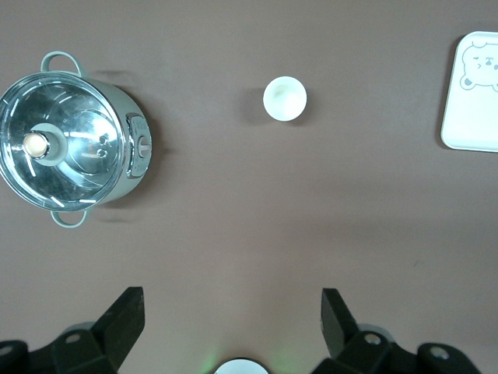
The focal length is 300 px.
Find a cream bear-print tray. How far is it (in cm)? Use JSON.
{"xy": [471, 113], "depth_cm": 59.2}
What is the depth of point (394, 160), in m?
0.62
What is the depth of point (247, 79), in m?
0.61
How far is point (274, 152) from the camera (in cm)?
63.3
